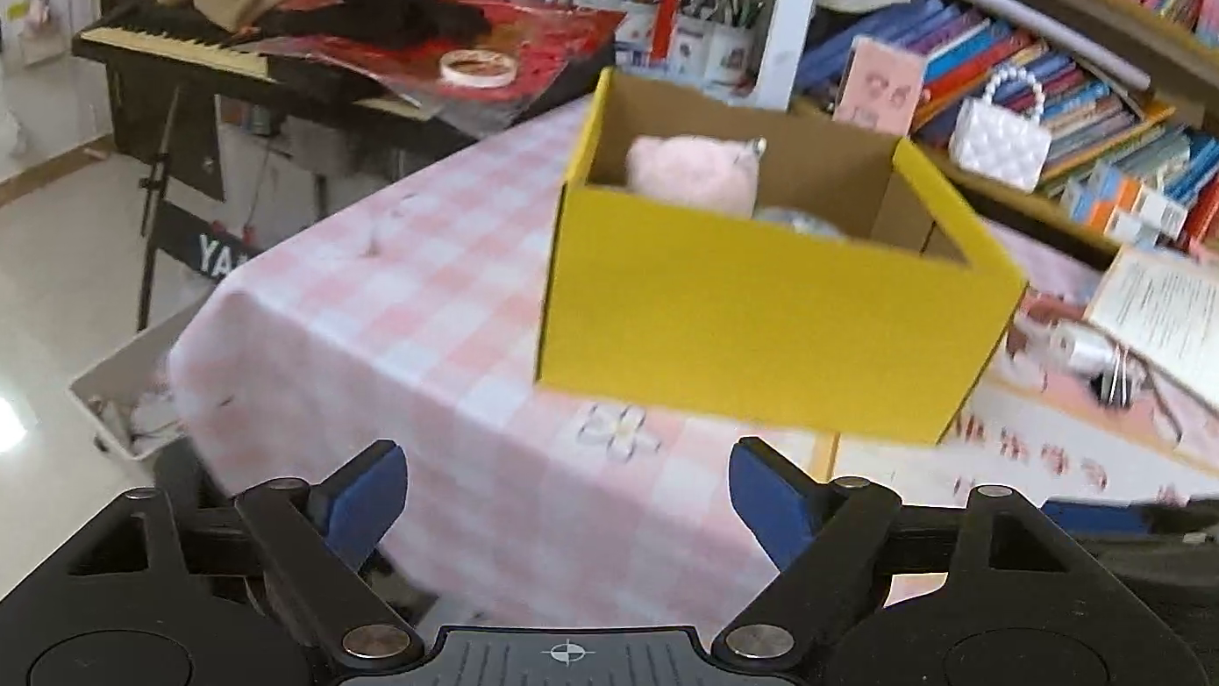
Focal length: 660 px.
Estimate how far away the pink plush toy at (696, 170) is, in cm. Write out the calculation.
Real size ~ 7.9 cm
Opposite edges: (626, 160), (758, 179)
Size in pixels = sqrt((758 - 626)**2 + (179 - 160)**2) = 133 px
Distance from the camera = focal length * real size / size in pixels = 660 * 7.9 / 133 = 39.2 cm
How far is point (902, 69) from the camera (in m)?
0.564
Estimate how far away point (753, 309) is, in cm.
29.6
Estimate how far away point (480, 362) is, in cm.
35.0
